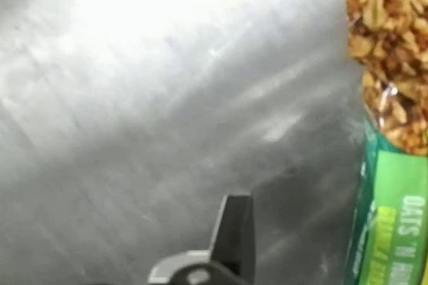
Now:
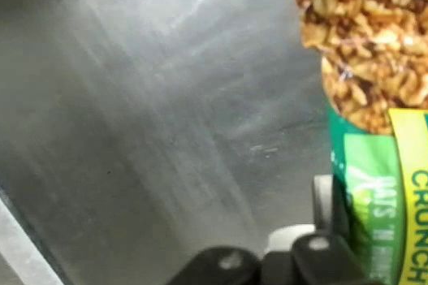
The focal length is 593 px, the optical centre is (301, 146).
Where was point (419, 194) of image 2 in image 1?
moved
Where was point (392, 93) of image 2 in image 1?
moved
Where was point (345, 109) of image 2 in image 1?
moved
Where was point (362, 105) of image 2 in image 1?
moved
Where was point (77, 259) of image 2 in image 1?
out of view
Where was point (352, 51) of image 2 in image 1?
moved
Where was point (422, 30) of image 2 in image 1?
moved
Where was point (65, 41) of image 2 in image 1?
out of view
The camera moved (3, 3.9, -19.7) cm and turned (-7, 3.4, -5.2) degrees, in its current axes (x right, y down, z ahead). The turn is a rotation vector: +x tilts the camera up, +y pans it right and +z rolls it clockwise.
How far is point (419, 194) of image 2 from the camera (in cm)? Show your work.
In image 1: it moved, so can't triangulate
Depth by eye ≈ 14.2 cm
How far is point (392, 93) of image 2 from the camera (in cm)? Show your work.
In image 1: it moved, so can't triangulate
Depth by eye ≈ 13.5 cm
